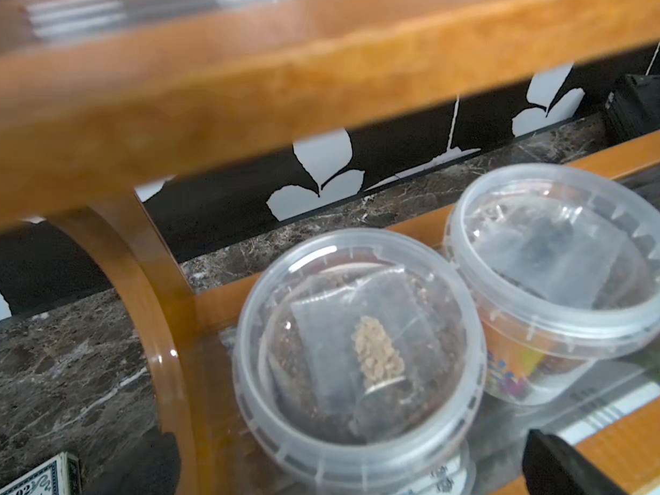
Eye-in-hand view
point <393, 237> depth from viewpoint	4.5 in
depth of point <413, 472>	3.1 in
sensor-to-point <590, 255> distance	4.2 in
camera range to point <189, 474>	4.7 in
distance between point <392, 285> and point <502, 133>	20.6 in
